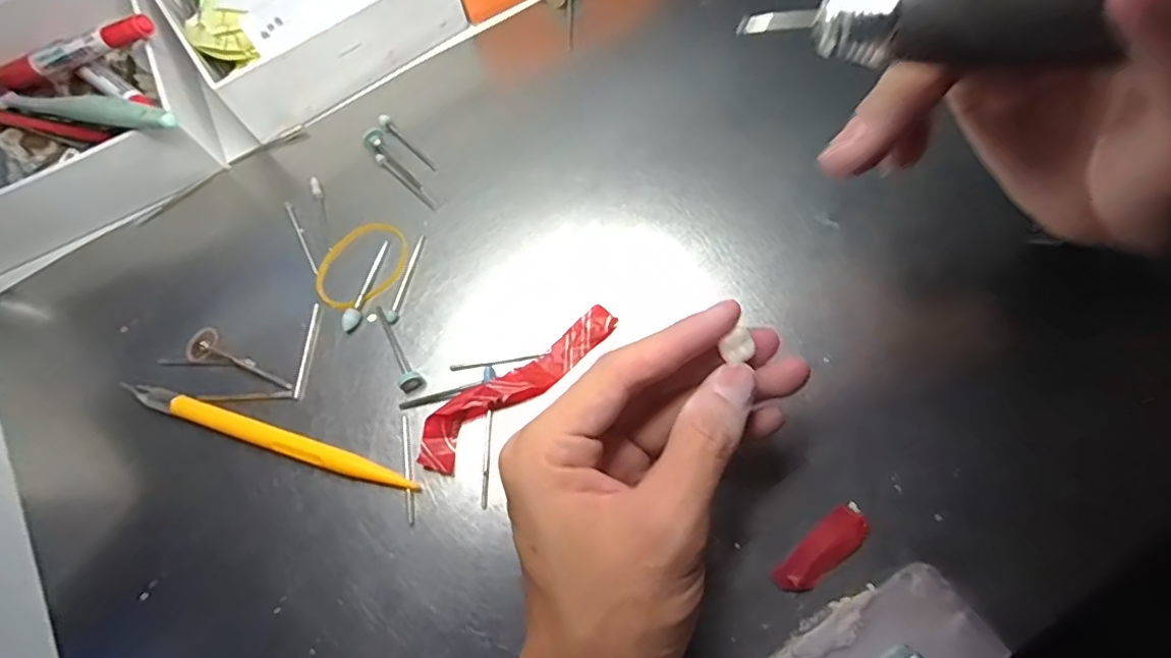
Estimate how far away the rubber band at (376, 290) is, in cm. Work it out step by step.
Endpoints: (322, 303), (402, 231)
True size: about 5.0 cm
Apparent size = sqrt((402 - 322)^2 + (303 - 231)^2) = 108 px
Focal length: about 590 px
Distance from the camera = focal length * true size / apparent size = 590 * 5.0 / 108 = 27.3 cm
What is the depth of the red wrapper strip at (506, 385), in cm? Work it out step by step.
Endpoints: (418, 463), (600, 304)
True size: about 9.9 cm
Apparent size = sqrt((600 - 418)^2 + (463 - 304)^2) = 242 px
Distance from the camera = focal length * true size / apparent size = 590 * 9.9 / 242 = 24.1 cm
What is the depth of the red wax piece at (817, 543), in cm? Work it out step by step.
Endpoints: (778, 587), (863, 513)
True size: about 4.1 cm
Apparent size = sqrt((863 - 778)^2 + (587 - 513)^2) = 113 px
Distance from the camera = focal length * true size / apparent size = 590 * 4.1 / 113 = 21.4 cm
